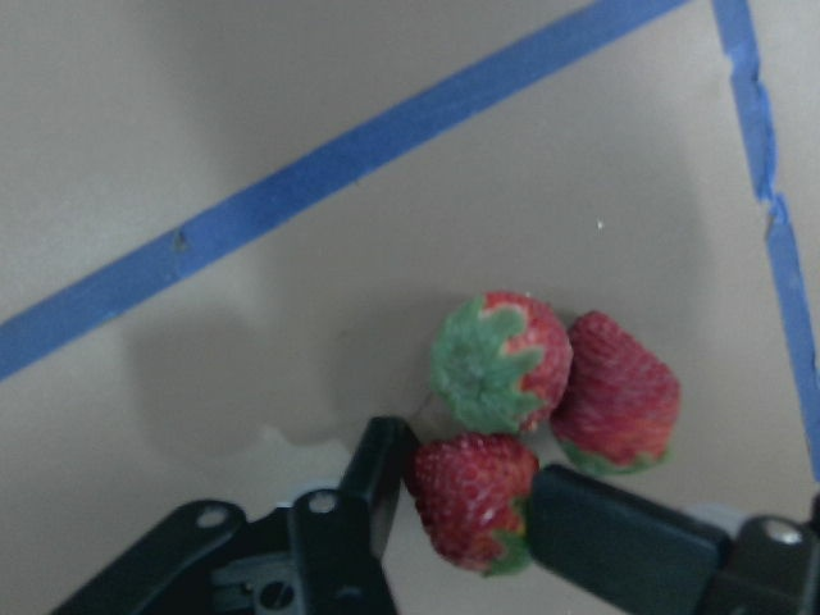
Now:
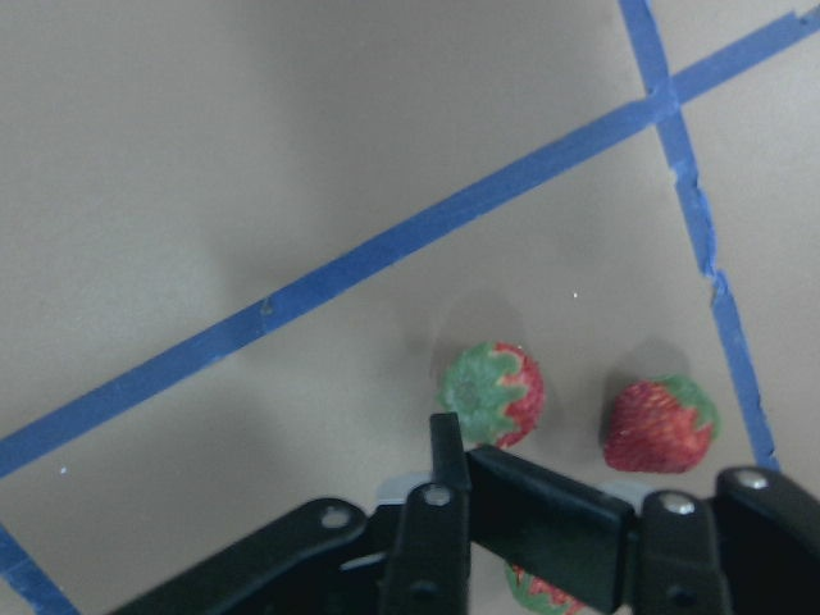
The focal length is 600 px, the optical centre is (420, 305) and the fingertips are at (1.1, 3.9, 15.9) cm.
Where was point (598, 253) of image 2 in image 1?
[630, 167]
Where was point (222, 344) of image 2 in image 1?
[117, 294]
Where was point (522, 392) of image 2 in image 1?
[537, 357]
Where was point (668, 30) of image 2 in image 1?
out of view
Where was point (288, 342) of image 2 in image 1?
[213, 291]
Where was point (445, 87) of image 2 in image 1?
out of view
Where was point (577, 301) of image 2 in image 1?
[600, 232]
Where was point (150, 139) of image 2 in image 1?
out of view
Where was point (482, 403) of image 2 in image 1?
[488, 383]
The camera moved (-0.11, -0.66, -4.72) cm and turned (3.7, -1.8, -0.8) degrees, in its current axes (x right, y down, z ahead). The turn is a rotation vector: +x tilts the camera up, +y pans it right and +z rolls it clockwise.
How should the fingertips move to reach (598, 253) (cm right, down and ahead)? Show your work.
Match in image 1: (630, 167)
Lens distortion: small
Without the rotation = (630, 167) rotated by (-3.7, 1.8, 0.8) degrees = (650, 209)
Disparity in x = 650 − 598 = 52 px
Pixels from centre = 650 − 420 = 230 px
Depth = (focal length × move right − pixels from centre × move ahead) ÷ disparity = (600 × (-0.11) − 230 × (-4.72)) ÷ 52 = (-66 − (-1085.6)) ÷ 52 = 1019.6 ÷ 52 = 19.6 cm
Right of the camera = (x − centre x) × depth ÷ focal length = (598 − 420) × 19.6 ÷ 600 = 5.8 cm
Down from the camera = (y − centre y) × depth ÷ focal length = (253 − 305) × 19.6 ÷ 600 = -1.7 cm
From the fingertips = (right, down, depth) − fingertips = (5.8, -1.7, 19.6) − (1.1, 3.9, 15.9) = (4.7, -5.6, 3.7) cm
Between the fingers? no
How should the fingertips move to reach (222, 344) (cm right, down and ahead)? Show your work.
Match in image 1: (117, 294)
Lens distortion: small
Without the rotation = (117, 294) rotated by (-3.7, 1.8, 0.8) degrees = (140, 329)
Disparity in x = 140 − 222 = -82 px
Pixels from centre = 140 − 420 = -280 px
Depth = (focal length × move right − pixels from centre × move ahead) ÷ disparity = (600 × (-0.11) − (-280) × (-4.72)) ÷ (-82) = (-66 − 1321.6) ÷ (-82) = -1387.6 ÷ (-82) = 16.9 cm
Right of the camera = (x − centre x) × depth ÷ focal length = (222 − 420) × 16.9 ÷ 600 = -5.6 cm
Down from the camera = (y − centre y) × depth ÷ focal length = (344 − 305) × 16.9 ÷ 600 = 1.1 cm
From the fingertips = (right, down, depth) − fingertips = (-5.6, 1.1, 16.9) − (1.1, 3.9, 15.9) = (-6.7, -2.8, 1.0) cm
Between the fingers? no
